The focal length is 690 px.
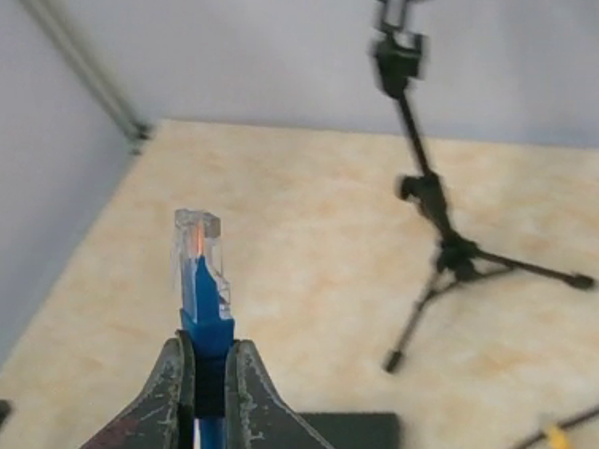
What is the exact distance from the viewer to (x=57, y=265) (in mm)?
970

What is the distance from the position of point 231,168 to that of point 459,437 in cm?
45.7

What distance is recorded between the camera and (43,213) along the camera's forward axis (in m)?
0.936

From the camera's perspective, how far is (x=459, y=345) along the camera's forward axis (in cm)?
63.8

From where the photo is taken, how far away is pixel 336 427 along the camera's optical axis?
0.601 m

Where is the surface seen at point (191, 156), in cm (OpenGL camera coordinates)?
(-15.0, 9.3, -93.8)

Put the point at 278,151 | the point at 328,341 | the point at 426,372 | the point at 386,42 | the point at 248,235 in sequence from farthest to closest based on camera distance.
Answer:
1. the point at 278,151
2. the point at 248,235
3. the point at 328,341
4. the point at 426,372
5. the point at 386,42

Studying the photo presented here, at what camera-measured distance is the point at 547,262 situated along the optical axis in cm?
65.8

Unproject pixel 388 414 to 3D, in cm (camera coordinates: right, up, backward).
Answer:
(7.5, -16.4, -59.2)

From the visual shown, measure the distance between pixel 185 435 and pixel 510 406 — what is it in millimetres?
549

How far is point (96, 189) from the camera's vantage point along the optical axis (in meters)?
1.016

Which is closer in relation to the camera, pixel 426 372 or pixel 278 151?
pixel 426 372

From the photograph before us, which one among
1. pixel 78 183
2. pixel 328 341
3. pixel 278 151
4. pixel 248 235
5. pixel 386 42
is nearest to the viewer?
pixel 386 42

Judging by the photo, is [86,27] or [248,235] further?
[86,27]

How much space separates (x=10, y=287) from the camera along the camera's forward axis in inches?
35.49

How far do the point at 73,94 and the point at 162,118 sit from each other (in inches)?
5.20

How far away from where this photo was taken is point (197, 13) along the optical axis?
801 millimetres

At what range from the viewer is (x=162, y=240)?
858mm

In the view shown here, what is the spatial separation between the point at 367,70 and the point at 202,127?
0.291m

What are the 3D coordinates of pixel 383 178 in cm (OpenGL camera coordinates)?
(9.3, 5.1, -79.2)

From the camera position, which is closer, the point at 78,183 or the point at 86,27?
the point at 86,27

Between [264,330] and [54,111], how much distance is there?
1.495ft

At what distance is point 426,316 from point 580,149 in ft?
0.772
